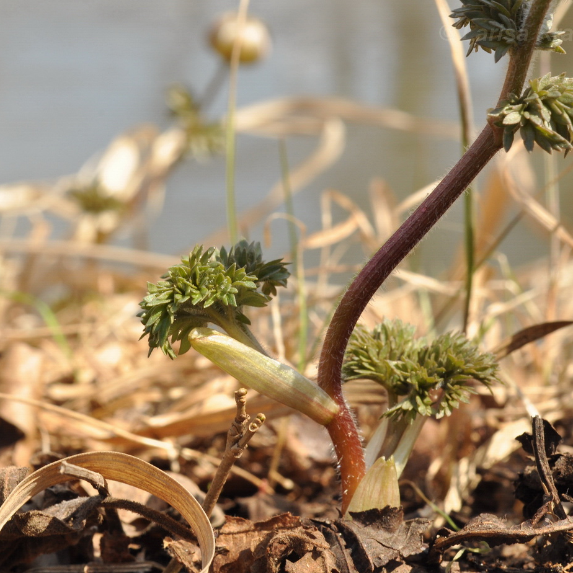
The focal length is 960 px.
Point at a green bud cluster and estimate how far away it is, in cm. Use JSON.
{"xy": [417, 368], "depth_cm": 14.0}
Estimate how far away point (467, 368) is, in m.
0.14
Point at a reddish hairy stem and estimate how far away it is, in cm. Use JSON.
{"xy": [372, 284], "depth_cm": 13.2}
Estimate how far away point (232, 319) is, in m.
0.14
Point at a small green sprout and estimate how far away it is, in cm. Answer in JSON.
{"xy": [210, 295], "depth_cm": 12.9}
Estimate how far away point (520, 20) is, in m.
0.12
